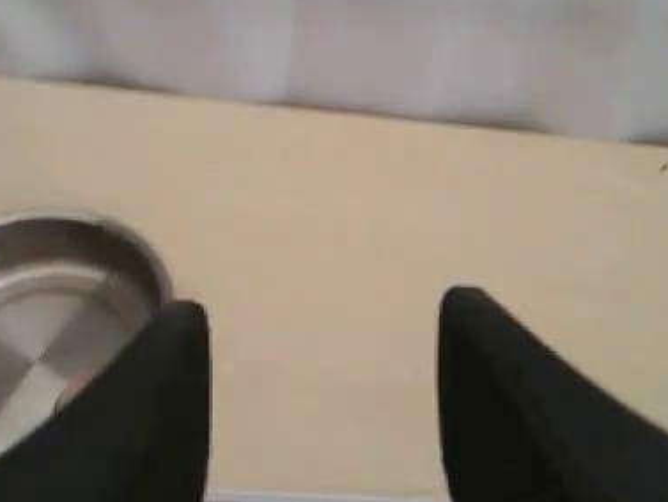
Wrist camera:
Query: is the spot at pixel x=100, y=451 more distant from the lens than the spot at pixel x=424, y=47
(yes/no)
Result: No.
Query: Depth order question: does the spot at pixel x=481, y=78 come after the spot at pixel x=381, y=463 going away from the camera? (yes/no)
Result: Yes.
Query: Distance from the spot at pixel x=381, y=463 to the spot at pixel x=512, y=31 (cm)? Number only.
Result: 30.1
